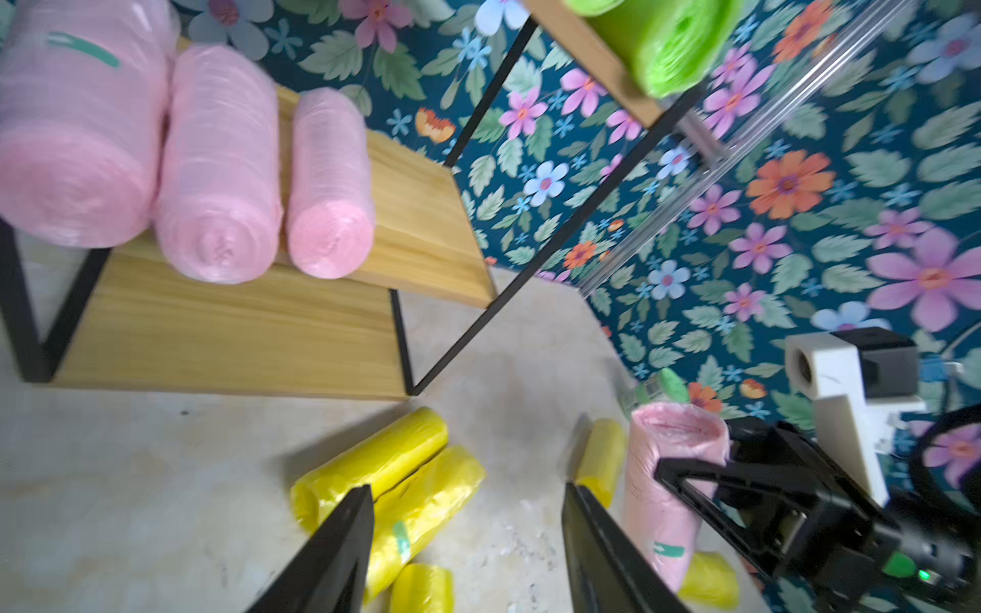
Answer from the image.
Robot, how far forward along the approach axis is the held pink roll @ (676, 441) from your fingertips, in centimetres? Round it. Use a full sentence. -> Ignoring sideways offset, the held pink roll @ (676, 441) is ahead of the fingertips along the gripper's pointing direction by 9 centimeters.
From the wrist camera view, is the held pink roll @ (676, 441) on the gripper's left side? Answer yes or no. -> no
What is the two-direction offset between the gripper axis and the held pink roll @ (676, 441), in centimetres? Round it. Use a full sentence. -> To line the gripper up with the held pink roll @ (676, 441) in its own frame, it should move 13 centimeters to the right and 8 centimeters down.
